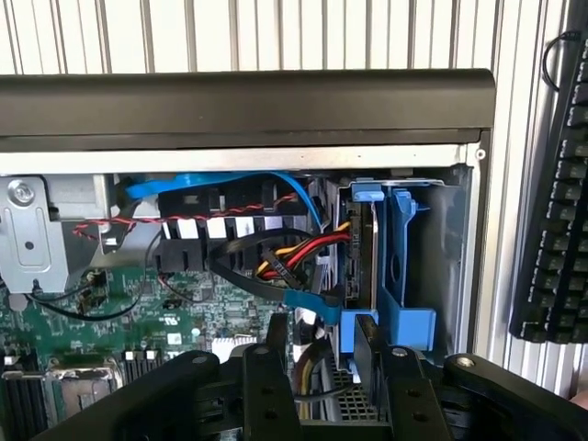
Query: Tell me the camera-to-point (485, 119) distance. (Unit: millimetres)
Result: about 175 mm
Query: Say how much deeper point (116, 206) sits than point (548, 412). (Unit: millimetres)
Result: about 122 mm
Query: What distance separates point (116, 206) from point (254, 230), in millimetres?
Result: about 93 mm
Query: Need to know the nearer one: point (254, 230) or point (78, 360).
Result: point (254, 230)
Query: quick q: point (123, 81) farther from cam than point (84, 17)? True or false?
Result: false
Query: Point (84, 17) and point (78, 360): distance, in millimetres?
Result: about 327 mm
